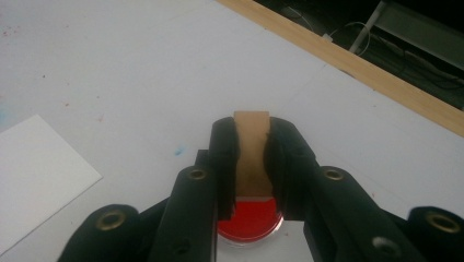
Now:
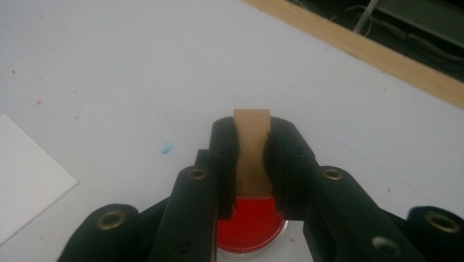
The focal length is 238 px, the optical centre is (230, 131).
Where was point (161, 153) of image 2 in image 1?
[174, 154]
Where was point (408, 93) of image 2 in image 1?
[396, 110]
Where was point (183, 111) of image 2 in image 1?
[194, 118]
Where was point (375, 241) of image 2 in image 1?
on the gripper
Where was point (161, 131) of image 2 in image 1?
[174, 135]
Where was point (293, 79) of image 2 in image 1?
[293, 93]
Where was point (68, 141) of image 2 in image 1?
[92, 140]
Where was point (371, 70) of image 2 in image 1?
[363, 88]
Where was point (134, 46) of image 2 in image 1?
[150, 57]
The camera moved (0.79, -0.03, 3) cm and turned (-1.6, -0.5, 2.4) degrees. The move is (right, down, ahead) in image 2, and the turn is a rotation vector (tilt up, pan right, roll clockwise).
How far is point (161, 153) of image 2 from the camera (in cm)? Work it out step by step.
In image 1: (174, 154)
Lens distortion: small
Without the rotation = (174, 154) rotated by (1.6, 0.5, -2.4) degrees = (177, 150)
Parallax in x = 177 - 161 = 16 px
Pixels from centre = 177 - 230 = -53 px
Depth = (focal length * move right - pixels from centre * move ahead) / parallax = (238 * 0.79 - (-53) * 3) / 16 = (188.02 - (-159)) / 16 = 347.02 / 16 = 21.7 cm
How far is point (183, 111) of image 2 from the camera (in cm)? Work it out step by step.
In image 1: (194, 118)
Lens distortion: small
Without the rotation = (194, 118) rotated by (1.6, 0.5, -2.4) degrees = (195, 113)
Parallax in x = 195 - 183 = 12 px
Pixels from centre = 195 - 230 = -35 px
Depth = (focal length * move right - pixels from centre * move ahead) / parallax = (238 * 0.79 - (-35) * 3) / 12 = (188.02 - (-105)) / 12 = 293.02 / 12 = 24.4 cm
